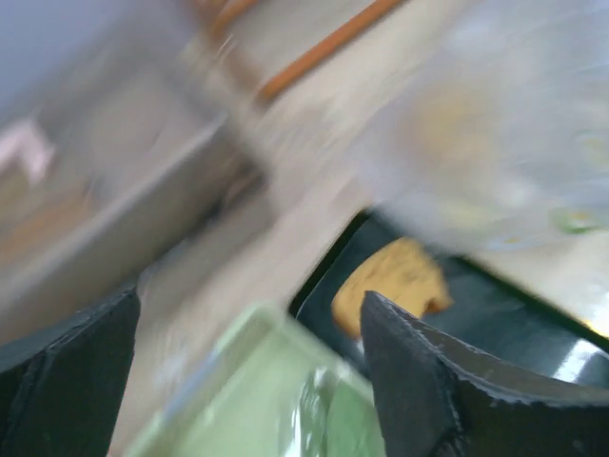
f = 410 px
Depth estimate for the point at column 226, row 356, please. 16.2 inches.
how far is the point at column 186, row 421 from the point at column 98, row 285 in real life 6.6 inches.
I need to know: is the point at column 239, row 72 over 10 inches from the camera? Yes.
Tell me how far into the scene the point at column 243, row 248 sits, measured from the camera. 19.8 inches.
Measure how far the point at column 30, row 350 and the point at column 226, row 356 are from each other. 13.6 inches.
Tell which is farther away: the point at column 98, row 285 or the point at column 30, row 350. The point at column 98, row 285.
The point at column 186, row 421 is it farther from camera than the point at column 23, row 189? Yes.
